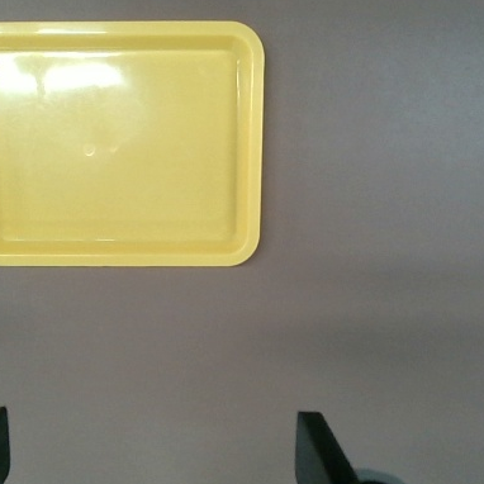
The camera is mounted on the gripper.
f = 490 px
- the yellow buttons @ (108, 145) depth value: 56.8 cm
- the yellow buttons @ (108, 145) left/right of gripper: Left
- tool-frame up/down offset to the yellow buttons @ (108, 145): Up by 12.3 cm
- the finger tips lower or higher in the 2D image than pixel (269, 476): Higher
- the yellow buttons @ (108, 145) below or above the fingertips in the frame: Above
